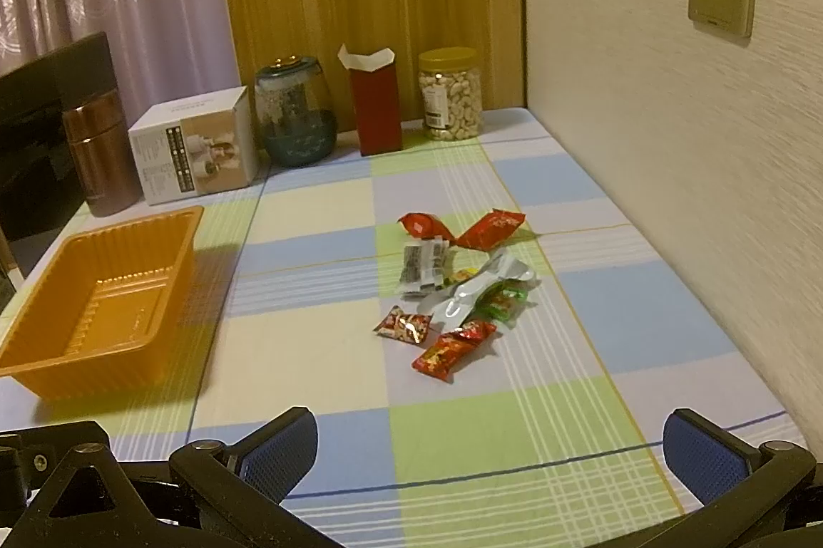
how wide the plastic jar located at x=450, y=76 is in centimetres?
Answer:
Close to 9.1 cm.
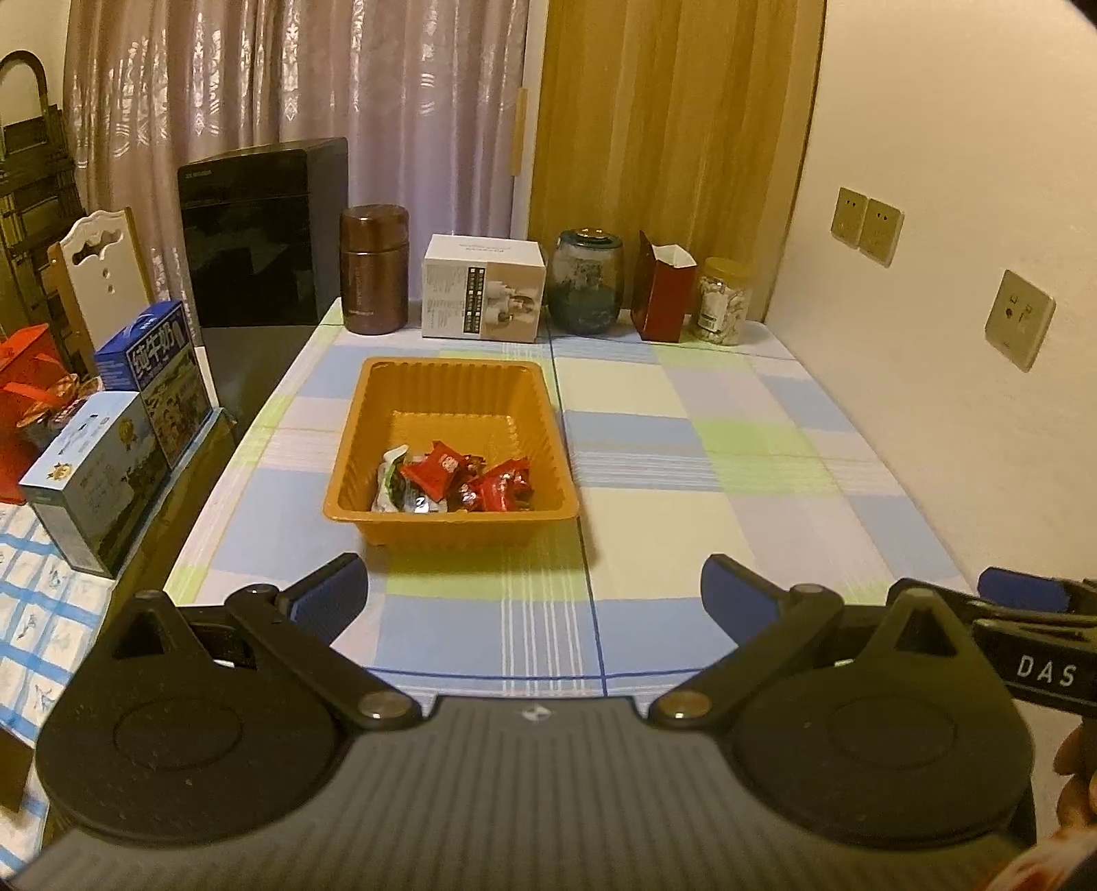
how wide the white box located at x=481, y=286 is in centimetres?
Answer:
Close to 18.1 cm.
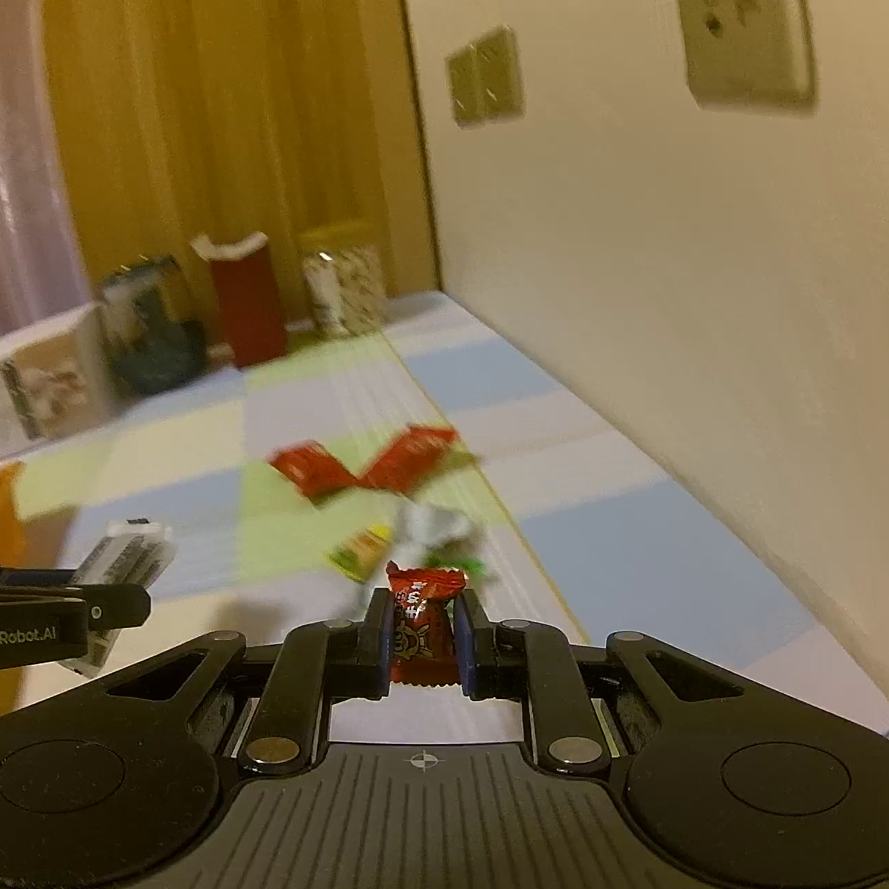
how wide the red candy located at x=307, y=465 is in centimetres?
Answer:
Close to 3.3 cm.
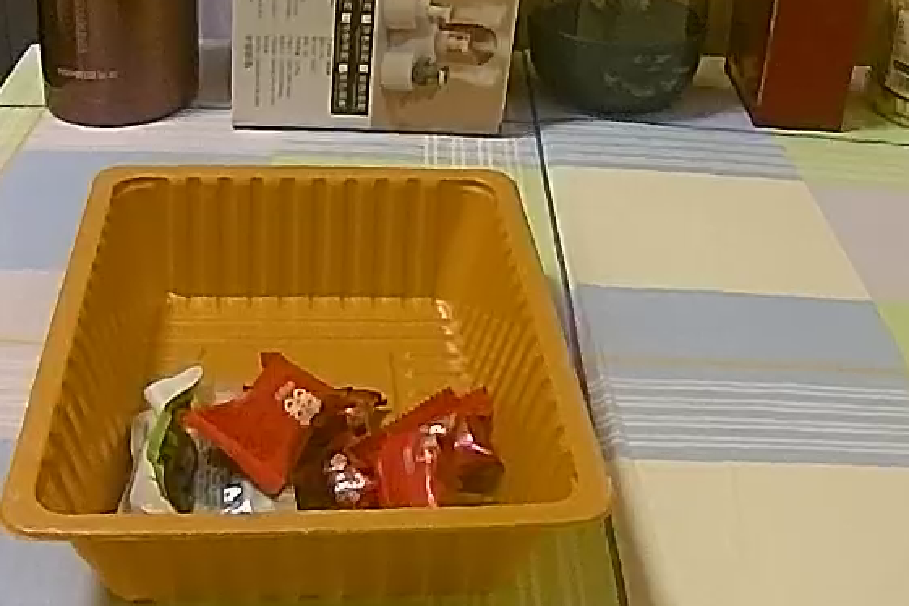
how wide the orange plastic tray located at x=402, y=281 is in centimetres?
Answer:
Close to 21.2 cm.
